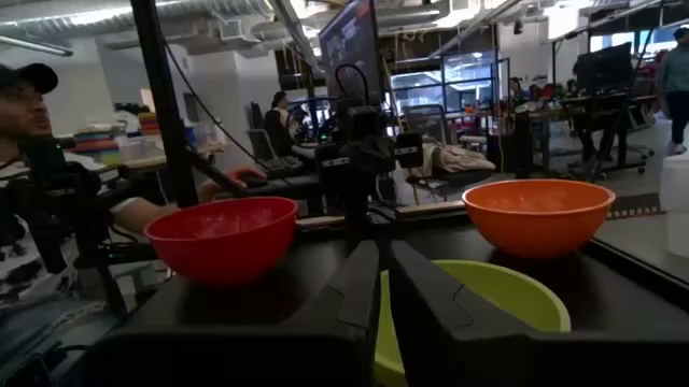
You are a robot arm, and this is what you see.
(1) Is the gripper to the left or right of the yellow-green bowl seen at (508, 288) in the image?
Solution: left
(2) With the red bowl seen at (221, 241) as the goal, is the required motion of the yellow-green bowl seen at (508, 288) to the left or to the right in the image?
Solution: left
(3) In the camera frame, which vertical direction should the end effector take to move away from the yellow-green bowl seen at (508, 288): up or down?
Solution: up
